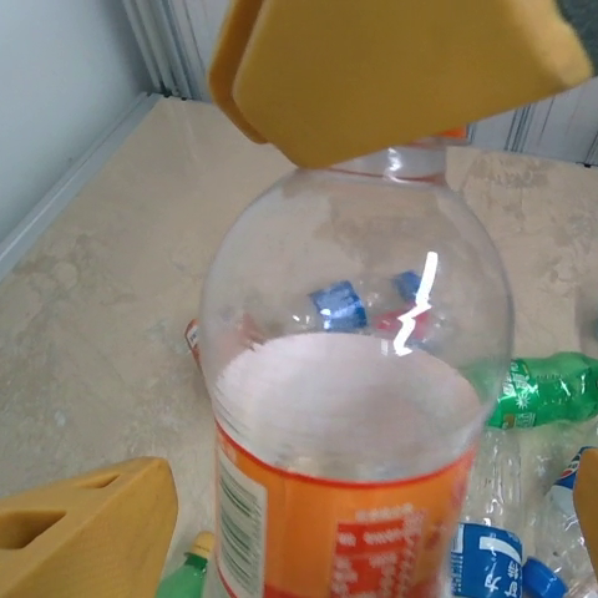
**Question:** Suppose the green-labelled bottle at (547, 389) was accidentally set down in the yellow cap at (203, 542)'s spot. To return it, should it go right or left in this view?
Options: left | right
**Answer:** right

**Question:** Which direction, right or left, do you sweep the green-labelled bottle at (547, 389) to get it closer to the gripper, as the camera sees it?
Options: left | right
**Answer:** left

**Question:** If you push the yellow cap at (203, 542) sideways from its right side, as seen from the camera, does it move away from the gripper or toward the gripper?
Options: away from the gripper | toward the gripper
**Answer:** away from the gripper

